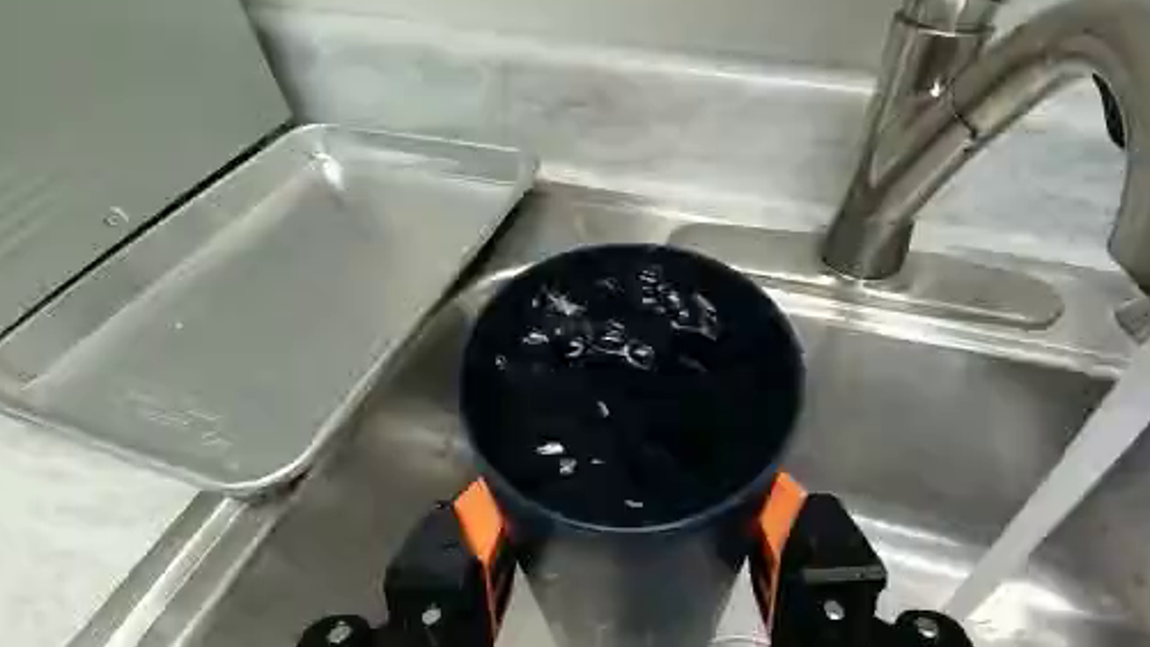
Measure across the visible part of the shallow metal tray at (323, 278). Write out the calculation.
Actual span ~ 33.1 cm
Edges: (97, 442), (503, 149)
Apparent span = sqrt((503 - 97)**2 + (442 - 149)**2) = 501 px
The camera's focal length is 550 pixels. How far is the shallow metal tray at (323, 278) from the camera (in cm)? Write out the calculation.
Depth = focal length * actual span / apparent span = 550 * 33.1 / 501 = 36.3 cm
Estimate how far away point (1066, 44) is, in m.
0.17
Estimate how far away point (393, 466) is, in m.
0.34
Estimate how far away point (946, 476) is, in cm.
41.6
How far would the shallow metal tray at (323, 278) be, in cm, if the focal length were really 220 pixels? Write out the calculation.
Depth = focal length * actual span / apparent span = 220 * 33.1 / 501 = 14.5 cm
